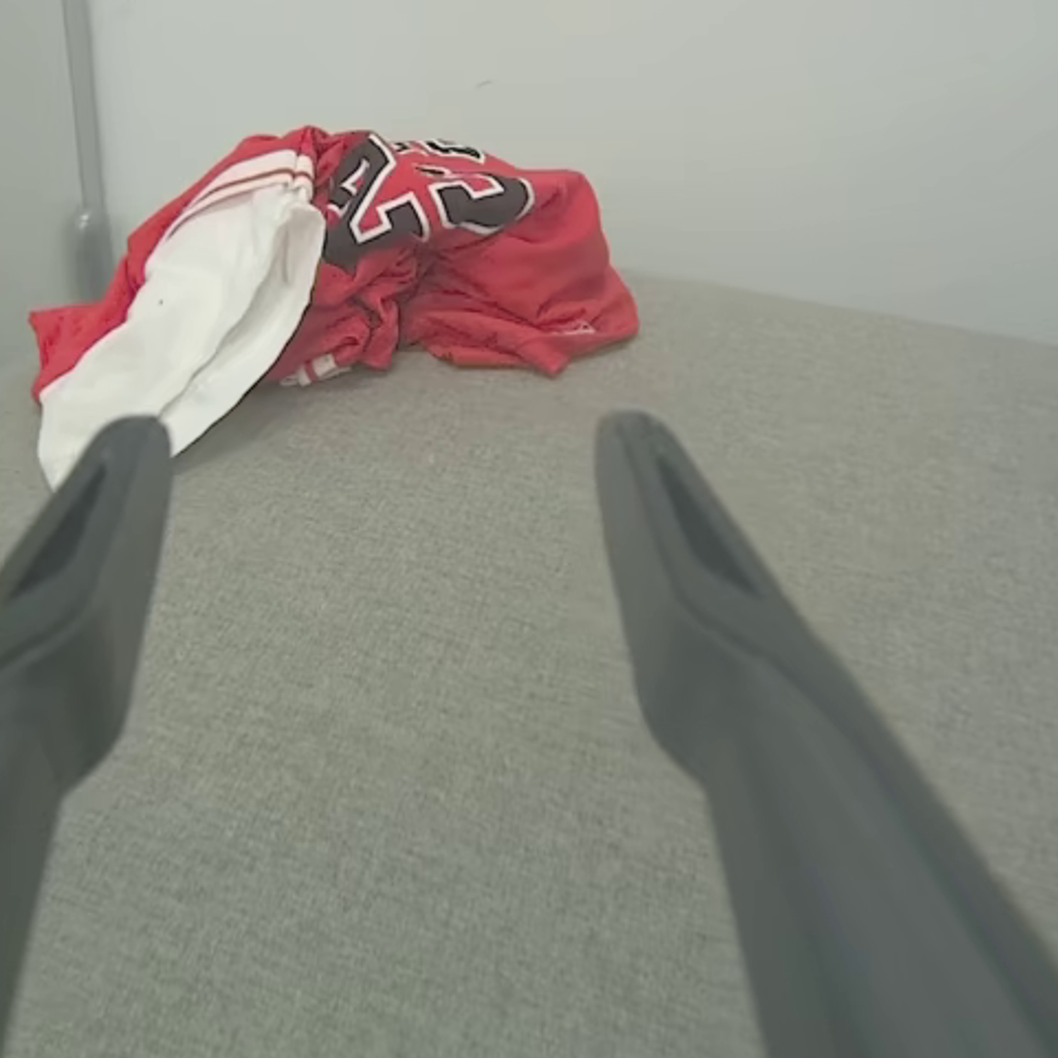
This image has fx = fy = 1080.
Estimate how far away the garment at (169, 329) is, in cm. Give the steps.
Physical span ≈ 13.1 cm
Endpoints: (38, 436), (318, 209)
Span in pixels = √((318 - 38)² + (436 - 209)²) = 360 px
Distance from the camera = focal length × physical span / span in pixels = 1080 × 13.1 / 360 = 39.3 cm
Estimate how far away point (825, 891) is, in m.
0.062
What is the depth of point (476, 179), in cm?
43.3
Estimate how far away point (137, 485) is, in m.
0.094
